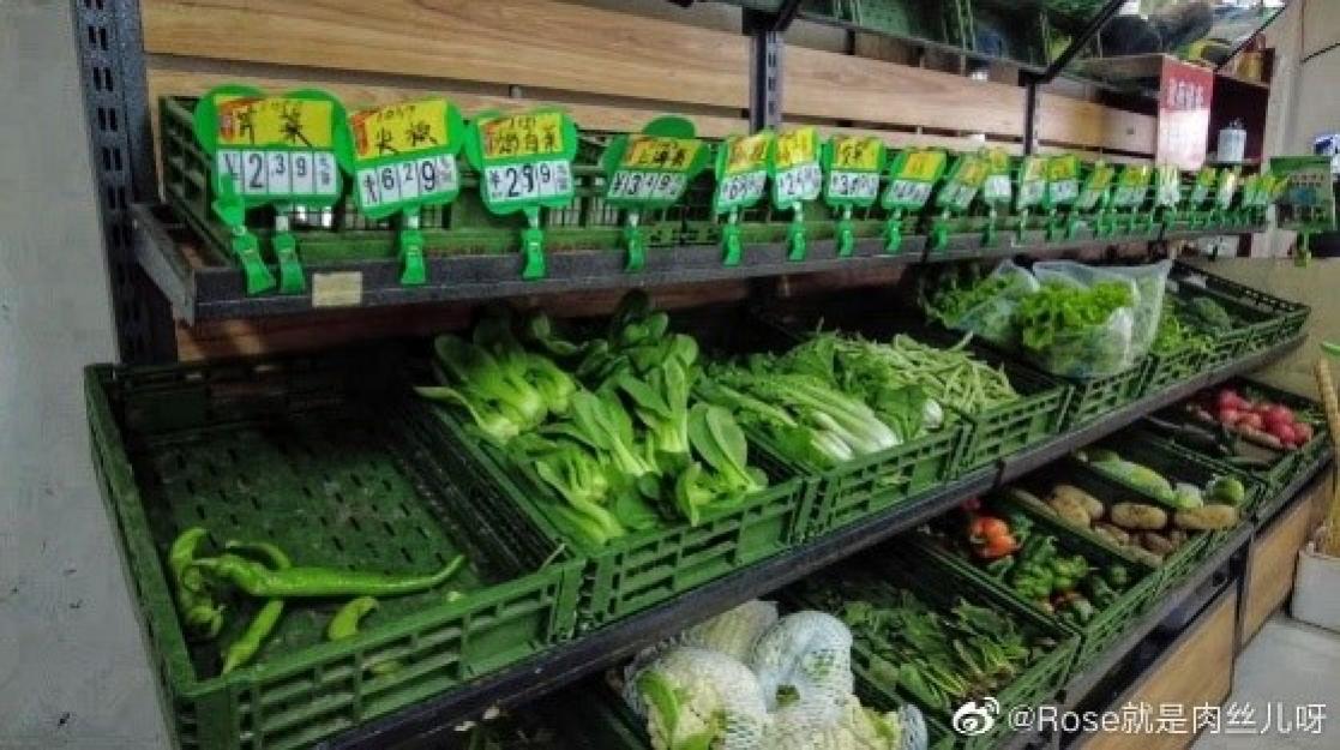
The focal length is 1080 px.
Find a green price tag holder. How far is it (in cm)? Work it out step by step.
Location: (268, 171)
Edges: (260, 90), (271, 288)
Size in pixels = √((271 - 260)² + (288 - 90)²) = 198 px
Real size ≈ 13.9 cm
Distance from the camera = focal length × real size / size in pixels = 1080 × 13.9 / 198 = 75.8 cm
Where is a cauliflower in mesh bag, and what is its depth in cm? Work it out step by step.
Location: (805, 661)
Edges: (755, 646), (852, 678)
Size in pixels = √((852 - 755)² + (678 - 646)²) = 102 px
Real size ≈ 11.6 cm
Distance from the camera = focal length × real size / size in pixels = 1080 × 11.6 / 102 = 122.8 cm
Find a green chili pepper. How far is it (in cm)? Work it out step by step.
Location: (319, 579)
Edges: (193, 563), (450, 576)
Size in pixels = √((450 - 193)² + (576 - 563)²) = 257 px
Real size ≈ 20.5 cm
Distance from the camera = focal length × real size / size in pixels = 1080 × 20.5 / 257 = 86.1 cm
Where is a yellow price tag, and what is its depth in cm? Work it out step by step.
Location: (275, 123)
Edges: (218, 119), (331, 125)
Size in pixels = √((331 - 218)² + (125 - 119)²) = 113 px
Real size ≈ 7.8 cm
Distance from the camera = focal length × real size / size in pixels = 1080 × 7.8 / 113 = 74.5 cm
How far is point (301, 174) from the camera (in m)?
0.771
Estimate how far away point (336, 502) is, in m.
1.011
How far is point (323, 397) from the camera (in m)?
1.145
